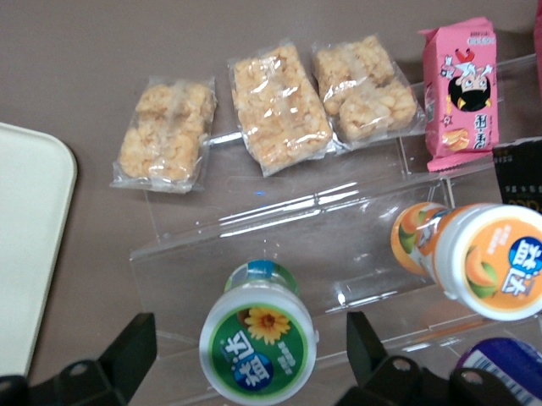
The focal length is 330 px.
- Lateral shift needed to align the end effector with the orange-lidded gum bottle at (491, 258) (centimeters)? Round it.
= right 11
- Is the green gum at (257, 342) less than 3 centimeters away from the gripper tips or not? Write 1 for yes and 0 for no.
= 1
